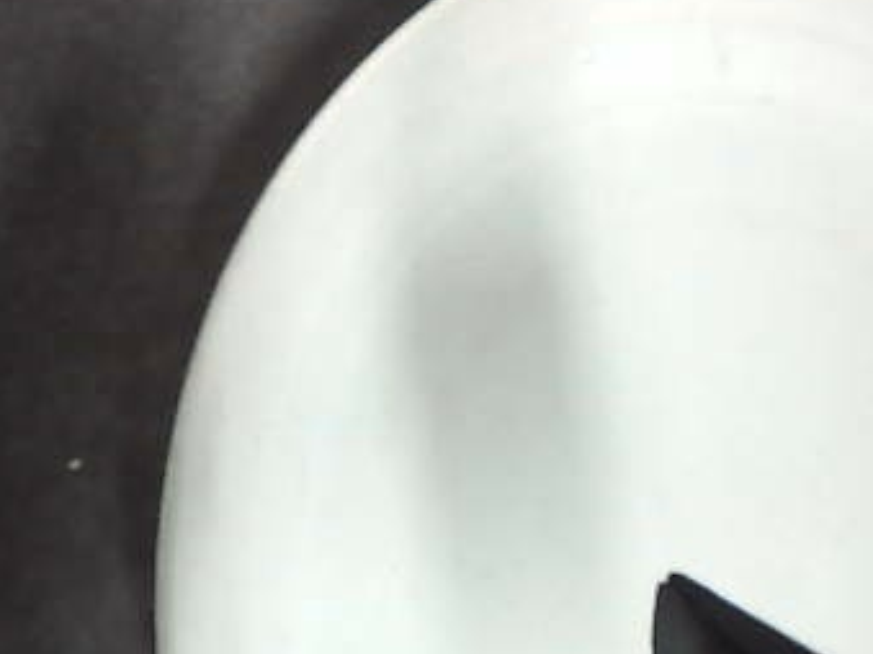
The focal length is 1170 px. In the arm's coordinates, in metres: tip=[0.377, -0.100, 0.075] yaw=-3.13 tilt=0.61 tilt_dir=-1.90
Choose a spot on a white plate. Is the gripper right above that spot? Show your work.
White plate: at (668, 261)
Where the gripper would land: (232, 609)
Gap right in the picture ≈ 0.077 m
Gap up in the picture ≈ 0.055 m
Picture right, in the arm's axes = (cos(yaw), sin(yaw)) = (cos(-3.13), sin(-3.13)) = (-1.000, -0.012)
Picture up, in the arm's axes = (-sin(yaw), cos(yaw)) = (0.012, -1.000)
Move = gap right × picture right + gap up × picture up = 0.077 × (-1.000, -0.012) + 0.055 × (0.012, -1.000) = (-0.076, -0.056) m
New position = tip + move = (0.377, -0.100) + (-0.076, -0.056) = (0.301, -0.156) m
Length of the move = √((-0.076)² + (-0.056)²) = 0.094 m
Lined up (within 0.02 m)? 0.094 ≥ 0.02, so no
